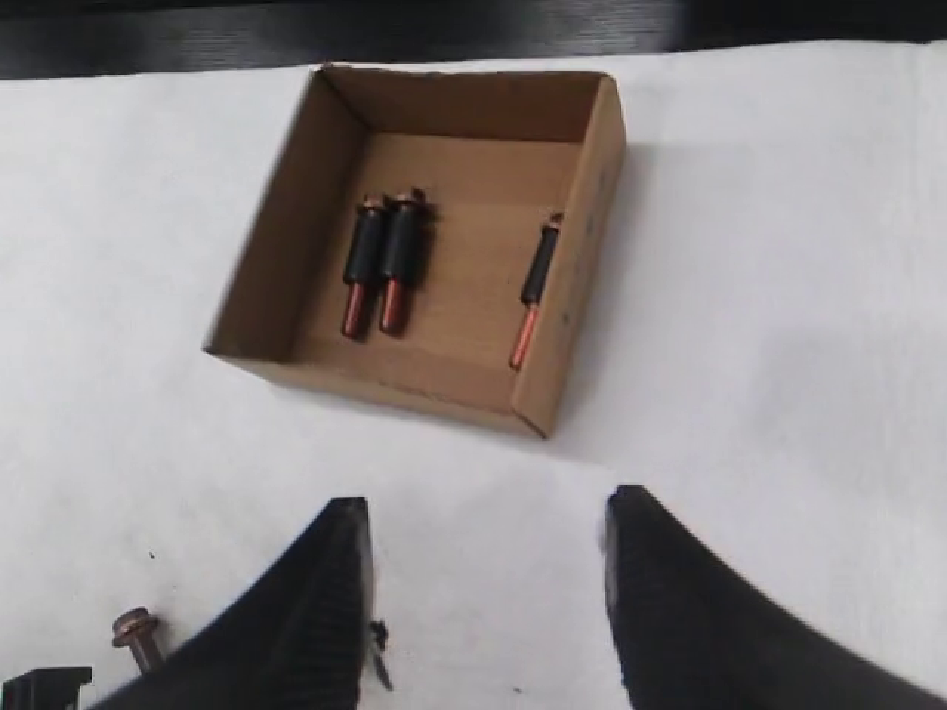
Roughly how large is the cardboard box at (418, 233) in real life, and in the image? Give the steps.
True size ≈ 15.7 cm
Opposite edges: (377, 400), (458, 75)
Apparent size = √((458 − 377)² + (400 − 75)²) = 335 px
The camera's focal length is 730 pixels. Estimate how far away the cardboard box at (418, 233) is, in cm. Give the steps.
Distance = focal length × true size / apparent size = 730 × 15.7 / 335 = 34.2 cm
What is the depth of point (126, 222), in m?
0.434
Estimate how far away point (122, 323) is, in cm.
40.8
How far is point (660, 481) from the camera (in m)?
0.291
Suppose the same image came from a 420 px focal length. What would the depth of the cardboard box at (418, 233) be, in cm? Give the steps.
Distance = focal length × true size / apparent size = 420 × 15.7 / 335 = 19.7 cm
